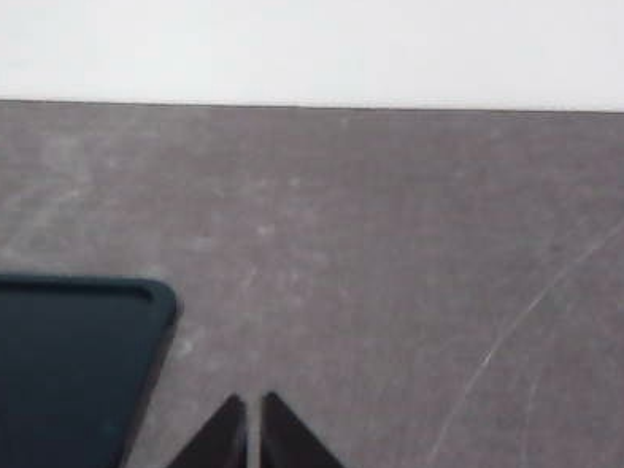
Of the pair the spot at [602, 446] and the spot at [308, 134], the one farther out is the spot at [308, 134].
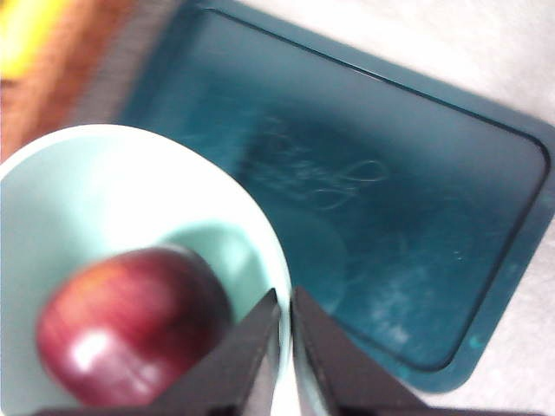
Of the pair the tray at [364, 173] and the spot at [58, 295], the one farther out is the tray at [364, 173].
